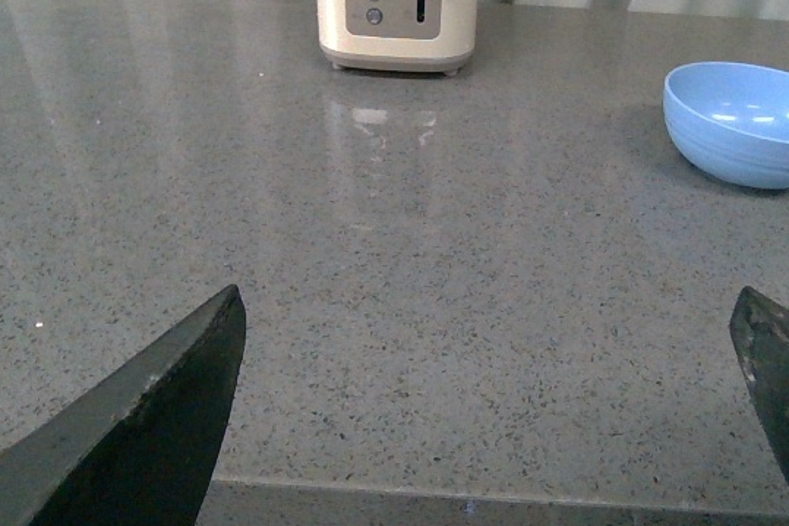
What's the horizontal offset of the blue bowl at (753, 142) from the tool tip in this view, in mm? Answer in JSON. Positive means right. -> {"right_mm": 193}
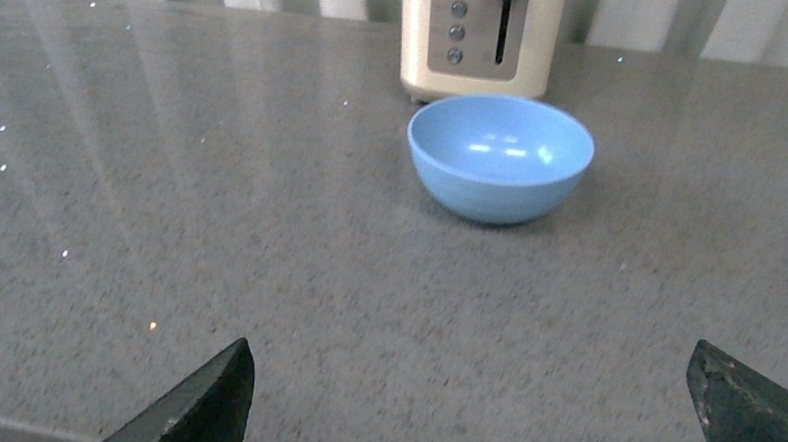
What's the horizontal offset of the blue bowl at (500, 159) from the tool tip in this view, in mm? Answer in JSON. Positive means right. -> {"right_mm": 61}
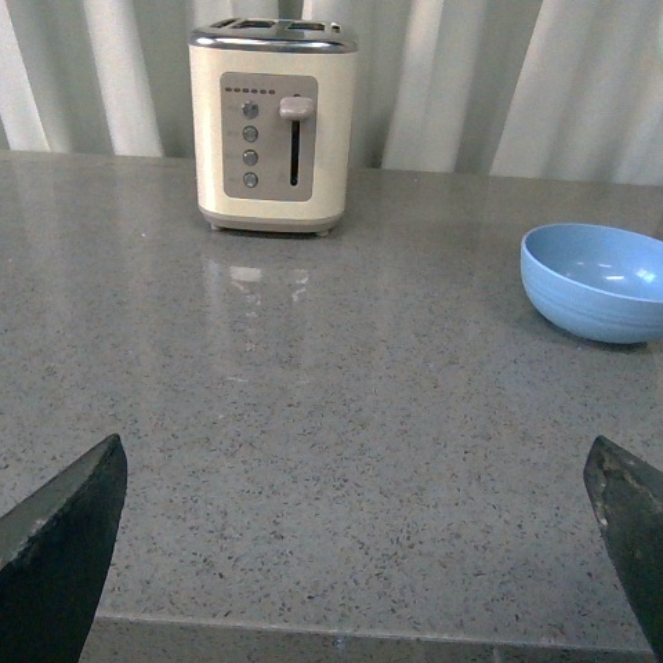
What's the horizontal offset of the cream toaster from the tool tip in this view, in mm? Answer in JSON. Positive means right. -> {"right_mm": -29}
